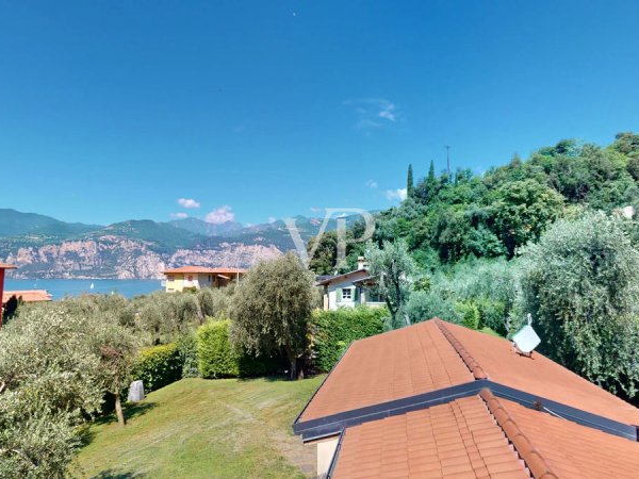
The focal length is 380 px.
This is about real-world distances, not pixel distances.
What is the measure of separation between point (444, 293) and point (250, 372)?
13.2 m

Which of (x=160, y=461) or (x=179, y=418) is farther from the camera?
(x=179, y=418)

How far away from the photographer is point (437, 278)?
48.0m

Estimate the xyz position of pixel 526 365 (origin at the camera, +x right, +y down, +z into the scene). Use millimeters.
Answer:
(4235, 2584, 7632)

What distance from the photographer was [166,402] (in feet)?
58.3

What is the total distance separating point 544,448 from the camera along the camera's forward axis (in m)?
3.40

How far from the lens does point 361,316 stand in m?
21.0

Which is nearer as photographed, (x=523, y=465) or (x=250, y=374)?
(x=523, y=465)

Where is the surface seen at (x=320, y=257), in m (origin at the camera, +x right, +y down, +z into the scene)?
(0.15, 3.44, 72.76)

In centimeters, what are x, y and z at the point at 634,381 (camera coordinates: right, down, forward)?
(1048, 474, 1236)

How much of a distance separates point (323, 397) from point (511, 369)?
3.30 m

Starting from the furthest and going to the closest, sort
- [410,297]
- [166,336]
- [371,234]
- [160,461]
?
[371,234]
[166,336]
[410,297]
[160,461]

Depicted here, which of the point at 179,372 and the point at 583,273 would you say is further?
the point at 179,372

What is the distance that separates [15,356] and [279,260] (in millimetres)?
13901

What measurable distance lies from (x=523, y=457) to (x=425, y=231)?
65.2 metres

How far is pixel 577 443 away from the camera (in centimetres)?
400

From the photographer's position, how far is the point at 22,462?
556 cm

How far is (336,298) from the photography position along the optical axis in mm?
38341

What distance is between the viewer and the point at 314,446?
11157 millimetres

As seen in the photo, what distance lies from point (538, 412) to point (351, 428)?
7.83 ft

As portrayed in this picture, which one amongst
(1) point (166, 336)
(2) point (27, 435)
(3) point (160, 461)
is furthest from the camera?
(1) point (166, 336)

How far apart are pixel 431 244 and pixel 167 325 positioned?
153 ft

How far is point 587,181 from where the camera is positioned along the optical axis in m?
67.0
